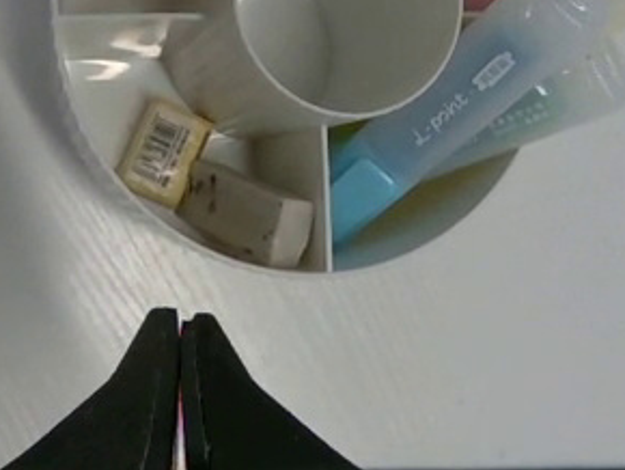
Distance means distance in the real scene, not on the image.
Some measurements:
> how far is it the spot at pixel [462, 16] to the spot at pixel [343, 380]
About 0.165 m, straight-line.
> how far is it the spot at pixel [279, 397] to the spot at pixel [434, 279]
About 0.080 m, straight-line.
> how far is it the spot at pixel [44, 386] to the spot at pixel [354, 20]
About 0.172 m, straight-line.
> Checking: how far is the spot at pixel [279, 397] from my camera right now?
Somewhere near 0.338 m.
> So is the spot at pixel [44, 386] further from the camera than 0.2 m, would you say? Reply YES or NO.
YES
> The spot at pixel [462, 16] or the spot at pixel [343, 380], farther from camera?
The spot at pixel [343, 380] is the farther one.
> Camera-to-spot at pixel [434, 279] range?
Around 0.357 m.
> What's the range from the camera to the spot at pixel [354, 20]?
Around 0.262 m.
